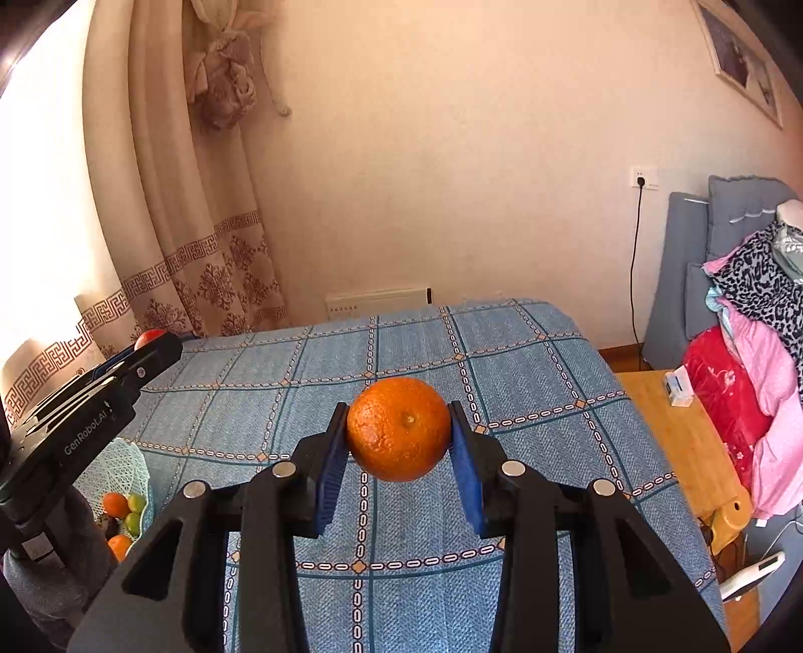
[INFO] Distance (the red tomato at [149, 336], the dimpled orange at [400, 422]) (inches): 6.3
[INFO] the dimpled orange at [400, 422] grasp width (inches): 1.4
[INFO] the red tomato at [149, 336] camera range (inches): 5.6
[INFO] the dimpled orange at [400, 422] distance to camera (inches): 3.9
